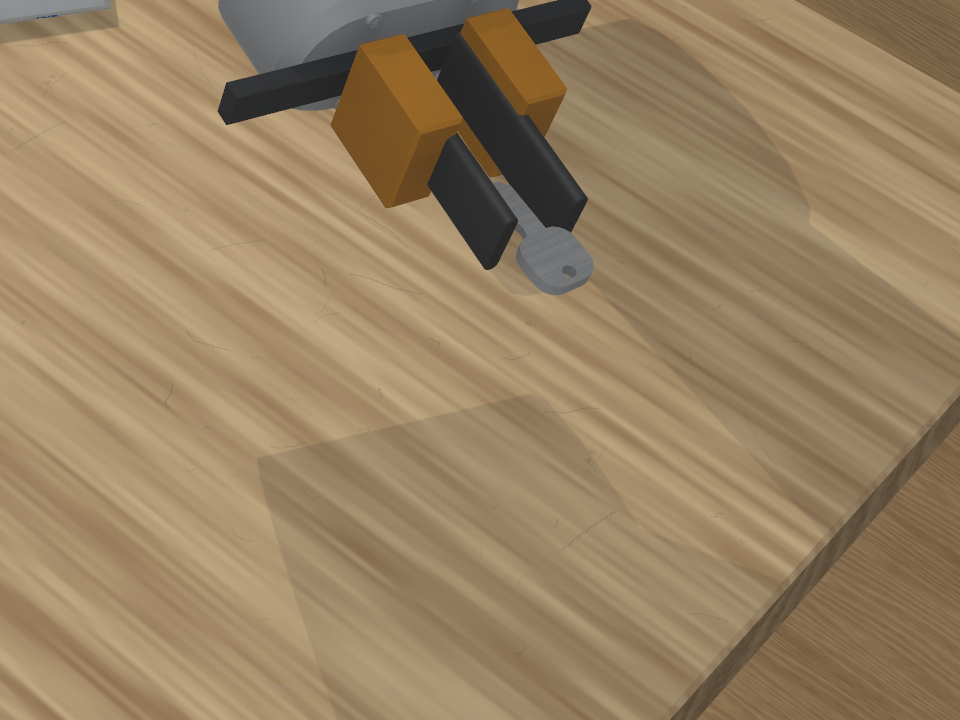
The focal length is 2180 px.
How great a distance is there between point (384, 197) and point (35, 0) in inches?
12.31

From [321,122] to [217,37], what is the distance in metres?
0.062

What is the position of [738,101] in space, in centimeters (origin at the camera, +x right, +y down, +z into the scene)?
(9.9, -9.9, 83.9)

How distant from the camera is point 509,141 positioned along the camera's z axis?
605 mm

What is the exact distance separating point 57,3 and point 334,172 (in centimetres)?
14.0

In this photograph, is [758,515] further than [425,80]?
Yes

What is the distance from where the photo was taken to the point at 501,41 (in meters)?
0.605

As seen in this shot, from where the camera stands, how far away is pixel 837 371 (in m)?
0.763

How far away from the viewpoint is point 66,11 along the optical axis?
2.838ft

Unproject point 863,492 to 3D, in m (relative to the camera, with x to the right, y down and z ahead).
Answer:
(0.129, 0.045, 0.733)

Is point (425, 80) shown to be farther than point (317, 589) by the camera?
No

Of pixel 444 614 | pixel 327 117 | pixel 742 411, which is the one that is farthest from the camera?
pixel 327 117

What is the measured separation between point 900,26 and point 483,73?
1519mm

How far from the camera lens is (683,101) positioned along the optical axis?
0.839m

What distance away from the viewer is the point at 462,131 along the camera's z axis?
2.049 feet

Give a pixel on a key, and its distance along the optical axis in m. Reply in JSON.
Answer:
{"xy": [547, 250], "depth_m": 0.585}

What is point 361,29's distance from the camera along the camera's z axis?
59.6 cm

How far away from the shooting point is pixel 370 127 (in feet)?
1.954
